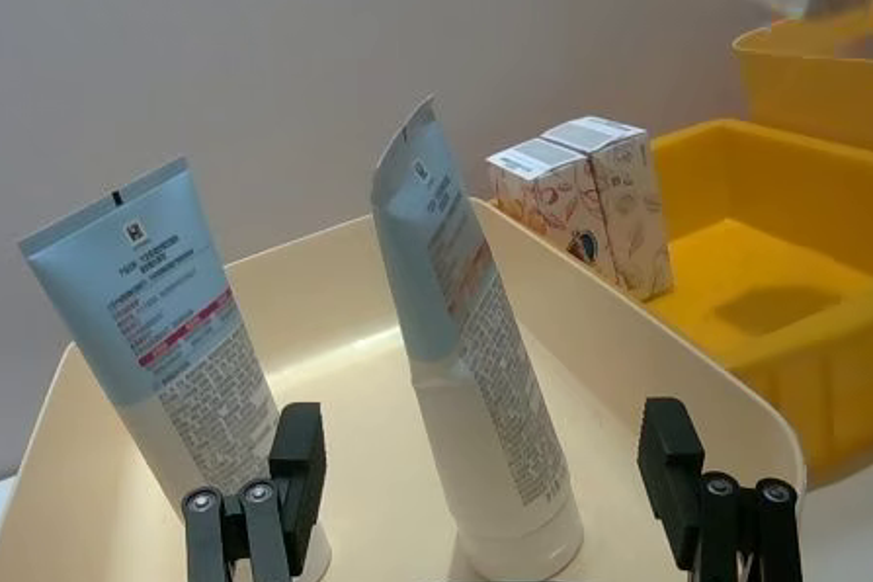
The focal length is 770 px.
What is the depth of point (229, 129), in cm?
44.3
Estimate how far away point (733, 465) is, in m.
0.25
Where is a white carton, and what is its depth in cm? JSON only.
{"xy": [618, 149], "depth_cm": 40.6}
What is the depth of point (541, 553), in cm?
28.1
